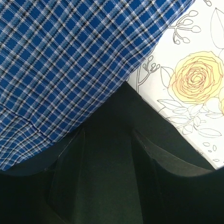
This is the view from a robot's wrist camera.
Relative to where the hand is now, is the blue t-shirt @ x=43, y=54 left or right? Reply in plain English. Aligning the TCP with the blue t-shirt @ x=43, y=54 requires a shift to the left.
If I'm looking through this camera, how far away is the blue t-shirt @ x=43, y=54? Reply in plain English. From the lens, the blue t-shirt @ x=43, y=54 is about 0.092 metres away.
